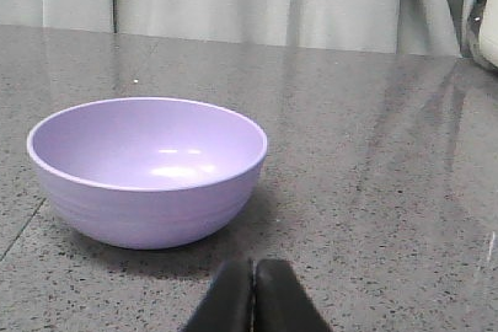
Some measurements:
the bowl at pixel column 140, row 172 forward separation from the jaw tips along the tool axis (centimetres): 26
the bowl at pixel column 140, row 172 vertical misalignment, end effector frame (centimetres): 8 down
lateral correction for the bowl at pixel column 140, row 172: left
